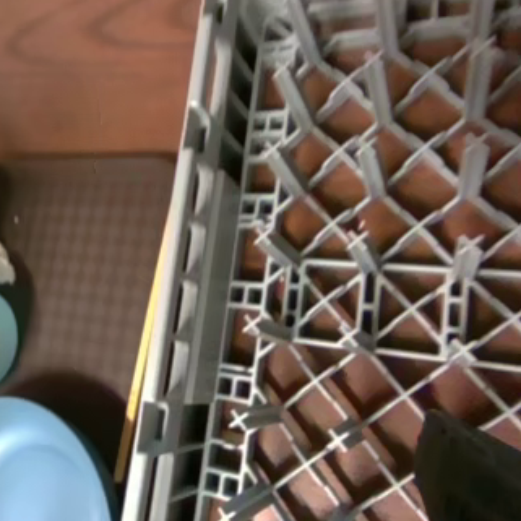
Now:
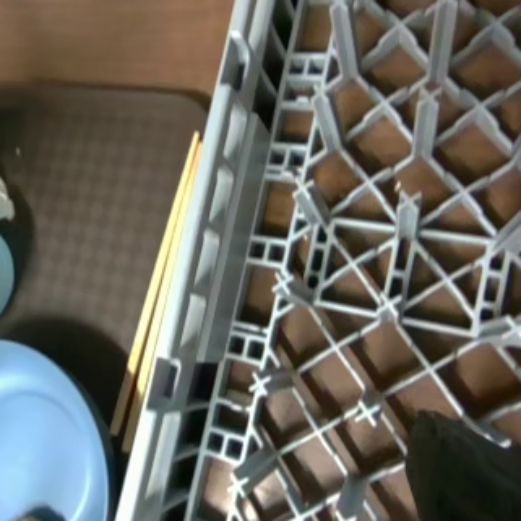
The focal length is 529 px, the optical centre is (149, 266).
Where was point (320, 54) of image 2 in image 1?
[279, 111]
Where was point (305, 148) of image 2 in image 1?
[273, 197]
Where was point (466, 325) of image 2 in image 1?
[434, 350]
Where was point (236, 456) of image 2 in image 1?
[232, 494]
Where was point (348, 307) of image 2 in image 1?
[325, 342]
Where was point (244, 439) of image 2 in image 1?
[239, 476]
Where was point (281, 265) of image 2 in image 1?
[260, 307]
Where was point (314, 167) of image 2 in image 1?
[282, 214]
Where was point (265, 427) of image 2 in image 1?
[259, 464]
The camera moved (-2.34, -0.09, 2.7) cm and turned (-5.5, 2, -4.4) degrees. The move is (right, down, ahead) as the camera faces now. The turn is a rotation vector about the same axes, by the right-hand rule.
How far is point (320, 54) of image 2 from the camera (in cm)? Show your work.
Match in image 1: (279, 111)
Lens distortion: small
Corrected for the turn = (279, 111) rotated by (5.5, -2, 4.4) degrees = (277, 66)
Parallax in x = 277 - 320 = -43 px
Pixels from centre = 277 - 149 = 128 px
Depth = (focal length * move right - pixels from centre * move ahead) / parallax = (529 * (-2.34) - 128 * 2.7) / (-43) = (-1237.86 - 345.6) / (-43) = -1583.46 / (-43) = 36.8 cm
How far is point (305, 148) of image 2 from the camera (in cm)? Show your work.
Match in image 1: (273, 197)
Lens distortion: small
Corrected for the turn = (273, 197) rotated by (5.5, -2, 4.4) degrees = (262, 155)
Parallax in x = 262 - 305 = -43 px
Pixels from centre = 262 - 149 = 113 px
Depth = (focal length * move right - pixels from centre * move ahead) / parallax = (529 * (-2.34) - 113 * 2.7) / (-43) = (-1237.86 - 305.1) / (-43) = -1542.96 / (-43) = 35.9 cm
